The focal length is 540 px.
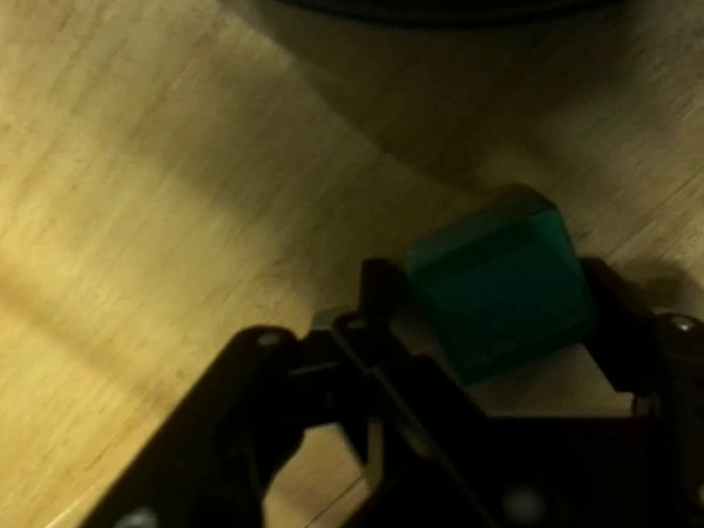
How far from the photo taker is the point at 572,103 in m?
0.150

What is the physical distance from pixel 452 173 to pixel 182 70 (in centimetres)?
8.3

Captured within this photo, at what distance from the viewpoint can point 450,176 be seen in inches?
6.26

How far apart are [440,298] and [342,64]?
0.072 m

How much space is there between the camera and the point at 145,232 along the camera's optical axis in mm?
174

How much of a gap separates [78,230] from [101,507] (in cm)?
12.0

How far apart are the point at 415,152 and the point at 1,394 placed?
163 millimetres

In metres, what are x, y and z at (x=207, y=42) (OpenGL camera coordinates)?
(-0.041, 0.062, -0.156)

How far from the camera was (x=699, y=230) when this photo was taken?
15.7 centimetres

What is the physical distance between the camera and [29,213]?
0.175 m

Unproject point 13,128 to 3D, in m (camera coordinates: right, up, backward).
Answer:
(-0.100, 0.040, -0.168)

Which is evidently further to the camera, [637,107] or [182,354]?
[182,354]

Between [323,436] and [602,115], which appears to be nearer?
[602,115]

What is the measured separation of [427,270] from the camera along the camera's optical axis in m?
0.136

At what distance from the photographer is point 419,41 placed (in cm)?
15.0

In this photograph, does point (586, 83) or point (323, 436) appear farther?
point (323, 436)

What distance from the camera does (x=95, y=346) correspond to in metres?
0.186

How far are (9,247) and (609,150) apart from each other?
0.186m

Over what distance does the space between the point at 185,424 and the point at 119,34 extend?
0.392 feet

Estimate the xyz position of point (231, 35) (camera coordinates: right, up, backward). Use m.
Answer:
(-0.033, 0.064, -0.155)

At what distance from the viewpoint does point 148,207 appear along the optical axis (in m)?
0.171
